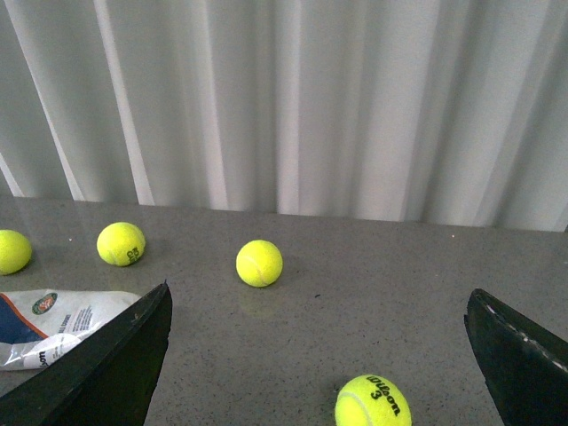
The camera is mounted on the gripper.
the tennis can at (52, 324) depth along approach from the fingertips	20 cm.
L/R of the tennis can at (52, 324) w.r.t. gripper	Left.
